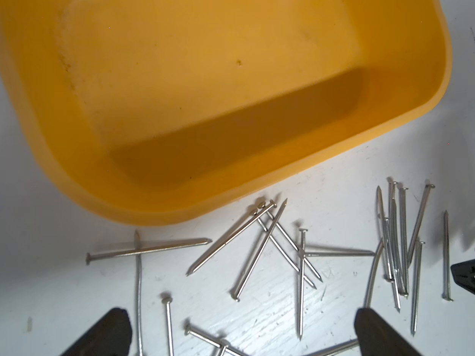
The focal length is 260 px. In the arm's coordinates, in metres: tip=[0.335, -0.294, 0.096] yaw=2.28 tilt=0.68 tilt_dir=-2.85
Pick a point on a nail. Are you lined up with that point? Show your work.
Nail: at (209, 254)
Spot straight below the gripper: (207, 272)
Offset right in the image ≈ 0.001 m
Offset up in the image ≈ 0.011 m
Image right, in the arm's axes = (cos(yaw), sin(yaw)) = (cos(2.28), sin(2.28)) = (-0.651, 0.759)
Image up, in the arm's axes = (-sin(yaw), cos(yaw)) = (-0.759, -0.651)
Move = offset right × image right + offset up × image up = 0.001 × (-0.651, 0.759) + 0.011 × (-0.759, -0.651) = (-0.009, -0.006) m
Goal = tip + move = (0.335, -0.294) + (-0.009, -0.006) = (0.326, -0.300) m
Length of the move = √((-0.009)² + (-0.006)²) = 0.011 m
Lined up (within 0.02 m)? 0.011 < 0.02, so yes
